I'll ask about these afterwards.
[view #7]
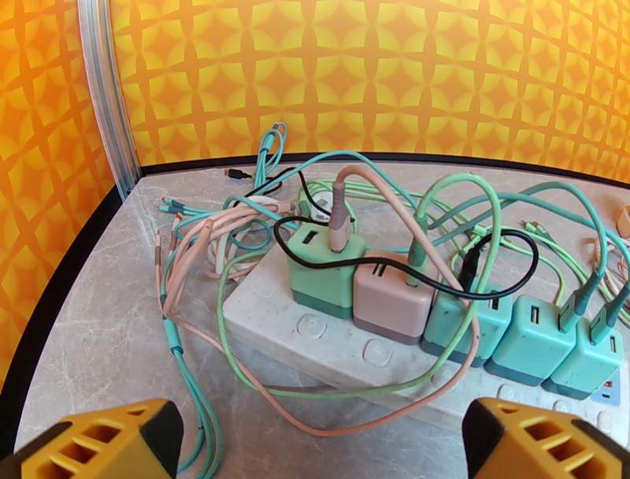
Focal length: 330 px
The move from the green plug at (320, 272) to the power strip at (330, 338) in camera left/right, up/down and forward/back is 0.6 centimetres to the right, 3.8 centimetres down and 1.3 centimetres forward.
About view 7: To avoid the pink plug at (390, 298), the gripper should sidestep left.
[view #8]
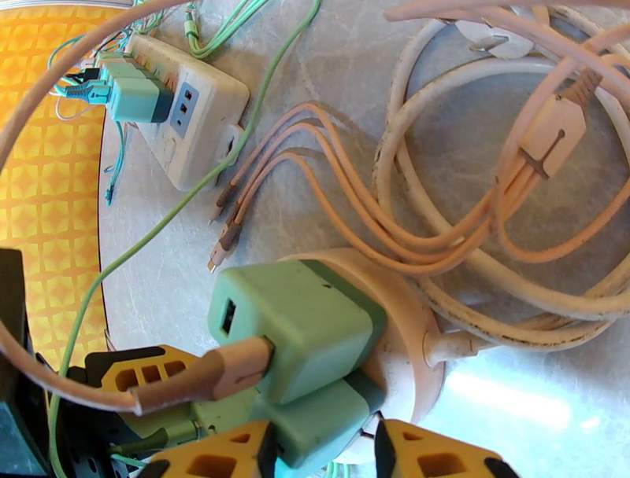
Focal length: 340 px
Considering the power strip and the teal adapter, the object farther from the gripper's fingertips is the power strip.
